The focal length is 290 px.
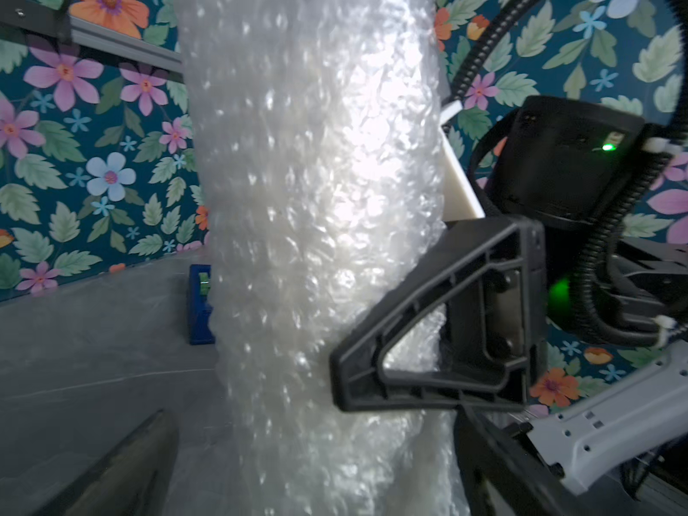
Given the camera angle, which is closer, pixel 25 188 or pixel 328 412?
pixel 328 412

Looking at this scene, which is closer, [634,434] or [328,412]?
[328,412]

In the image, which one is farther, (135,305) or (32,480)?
(135,305)

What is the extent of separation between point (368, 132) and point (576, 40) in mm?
656

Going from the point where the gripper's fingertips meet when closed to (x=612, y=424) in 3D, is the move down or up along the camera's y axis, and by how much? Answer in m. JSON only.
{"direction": "down", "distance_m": 0.110}

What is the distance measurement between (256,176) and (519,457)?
0.091 m

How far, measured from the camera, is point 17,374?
352 mm

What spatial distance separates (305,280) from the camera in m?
0.081

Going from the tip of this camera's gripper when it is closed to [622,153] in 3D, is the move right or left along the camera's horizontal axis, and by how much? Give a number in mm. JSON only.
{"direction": "right", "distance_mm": 134}

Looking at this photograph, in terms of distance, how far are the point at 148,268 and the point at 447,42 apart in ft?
2.617

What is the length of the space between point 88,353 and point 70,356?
21mm

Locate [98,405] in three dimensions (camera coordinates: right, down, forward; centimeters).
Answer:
(-32.7, 18.4, 35.9)

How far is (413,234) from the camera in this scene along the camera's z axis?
95mm

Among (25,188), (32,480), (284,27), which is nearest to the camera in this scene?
(284,27)

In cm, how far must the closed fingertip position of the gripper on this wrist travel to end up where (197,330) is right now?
47.5

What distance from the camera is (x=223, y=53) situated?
0.073 meters

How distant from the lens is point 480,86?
0.596m

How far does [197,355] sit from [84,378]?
14.9cm

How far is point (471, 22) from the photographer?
23.72 inches

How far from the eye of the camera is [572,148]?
0.150 meters

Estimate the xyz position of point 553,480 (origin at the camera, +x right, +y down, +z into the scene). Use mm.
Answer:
(44, 44, 65)

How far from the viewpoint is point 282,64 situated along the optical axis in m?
0.071

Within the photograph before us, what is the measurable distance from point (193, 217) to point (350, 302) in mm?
756

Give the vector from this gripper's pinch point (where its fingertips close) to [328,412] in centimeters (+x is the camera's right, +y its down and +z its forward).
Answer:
(0.2, -0.7, -0.6)

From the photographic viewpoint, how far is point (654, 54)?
48.0 cm

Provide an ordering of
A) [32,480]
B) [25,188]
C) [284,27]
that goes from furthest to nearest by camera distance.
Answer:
1. [25,188]
2. [32,480]
3. [284,27]

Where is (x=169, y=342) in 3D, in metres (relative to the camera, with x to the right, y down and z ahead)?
(-0.304, 0.137, 0.479)
